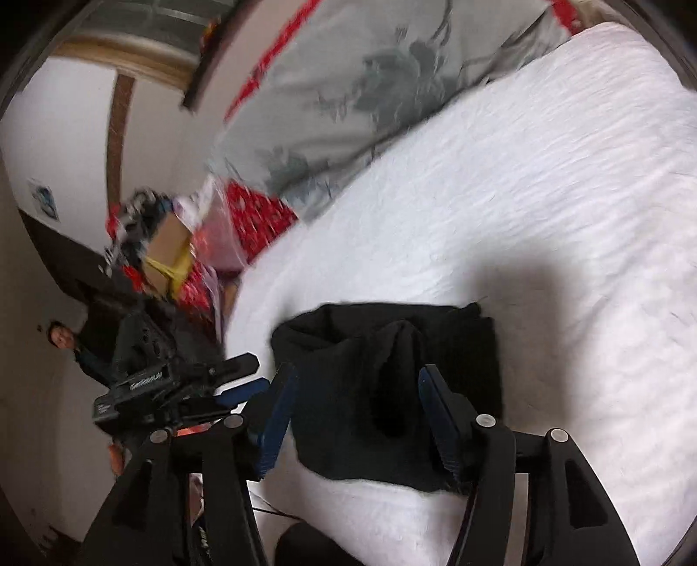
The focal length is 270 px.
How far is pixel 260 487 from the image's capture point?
1.031 ft

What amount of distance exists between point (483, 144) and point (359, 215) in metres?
0.193

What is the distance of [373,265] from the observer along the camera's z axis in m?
0.289

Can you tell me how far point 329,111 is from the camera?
1.062ft

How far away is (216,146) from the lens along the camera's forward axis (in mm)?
388

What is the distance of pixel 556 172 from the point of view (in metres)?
0.150

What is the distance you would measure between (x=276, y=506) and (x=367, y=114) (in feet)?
1.883

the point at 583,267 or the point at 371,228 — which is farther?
the point at 371,228

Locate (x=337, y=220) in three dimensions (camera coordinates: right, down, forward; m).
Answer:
(-0.026, -0.124, 0.406)

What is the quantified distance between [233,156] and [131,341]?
0.365 metres

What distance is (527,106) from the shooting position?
184mm

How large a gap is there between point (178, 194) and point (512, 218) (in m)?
1.203

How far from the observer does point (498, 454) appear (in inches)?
2.21

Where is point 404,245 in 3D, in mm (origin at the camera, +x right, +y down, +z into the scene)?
(50, -55, 263)

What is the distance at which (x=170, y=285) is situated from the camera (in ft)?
3.130

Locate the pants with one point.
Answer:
(387, 383)

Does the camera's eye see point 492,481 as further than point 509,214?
No

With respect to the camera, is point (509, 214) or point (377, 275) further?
point (377, 275)
